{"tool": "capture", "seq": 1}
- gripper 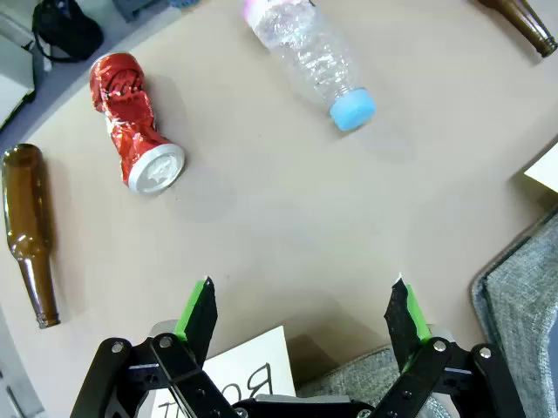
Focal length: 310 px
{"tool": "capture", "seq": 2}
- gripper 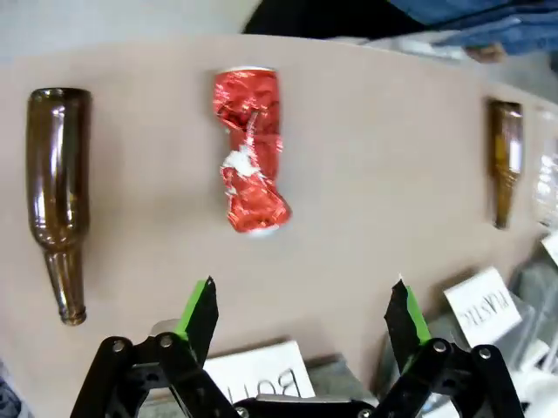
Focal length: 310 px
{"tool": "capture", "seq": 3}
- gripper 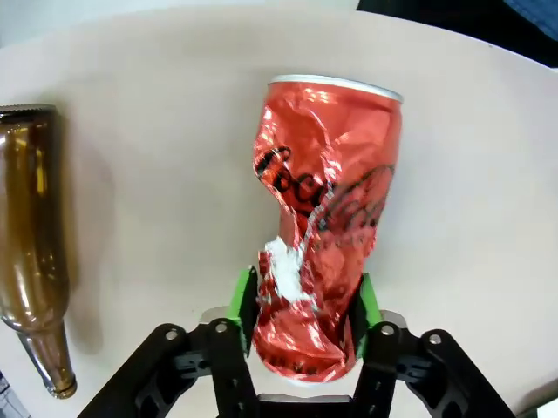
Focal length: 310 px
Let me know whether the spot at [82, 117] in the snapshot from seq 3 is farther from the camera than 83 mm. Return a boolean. true
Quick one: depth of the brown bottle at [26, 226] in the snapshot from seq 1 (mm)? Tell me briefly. Estimated at 249 mm.
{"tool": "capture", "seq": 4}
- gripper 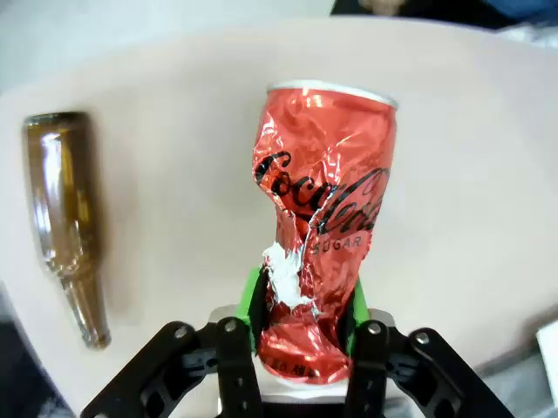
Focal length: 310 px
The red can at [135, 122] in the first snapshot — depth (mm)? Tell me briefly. 244 mm.
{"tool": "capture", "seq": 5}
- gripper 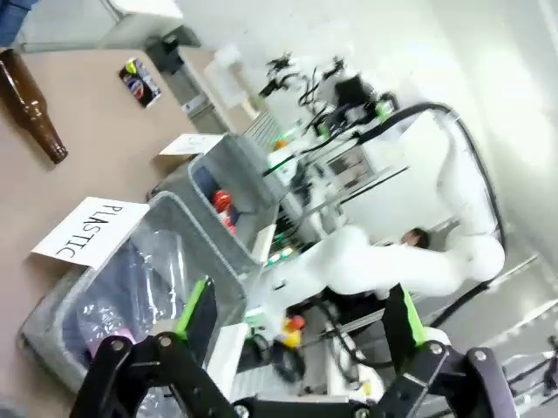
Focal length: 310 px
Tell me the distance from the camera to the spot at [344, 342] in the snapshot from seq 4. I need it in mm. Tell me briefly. It's 127 mm away.
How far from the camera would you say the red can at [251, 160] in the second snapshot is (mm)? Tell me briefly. It's roughly 240 mm from the lens.
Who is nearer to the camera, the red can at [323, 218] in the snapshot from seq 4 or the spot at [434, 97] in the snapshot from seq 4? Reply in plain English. Closer: the red can at [323, 218] in the snapshot from seq 4
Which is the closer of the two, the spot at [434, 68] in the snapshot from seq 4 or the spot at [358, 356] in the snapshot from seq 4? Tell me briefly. The spot at [358, 356] in the snapshot from seq 4.
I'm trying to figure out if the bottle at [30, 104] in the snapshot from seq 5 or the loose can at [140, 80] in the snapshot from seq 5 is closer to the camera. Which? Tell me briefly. The bottle is closer to the camera.
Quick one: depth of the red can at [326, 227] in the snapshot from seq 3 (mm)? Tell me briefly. Close to 111 mm.
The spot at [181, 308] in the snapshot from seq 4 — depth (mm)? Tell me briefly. The depth is 244 mm.
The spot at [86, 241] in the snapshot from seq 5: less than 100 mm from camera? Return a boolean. false
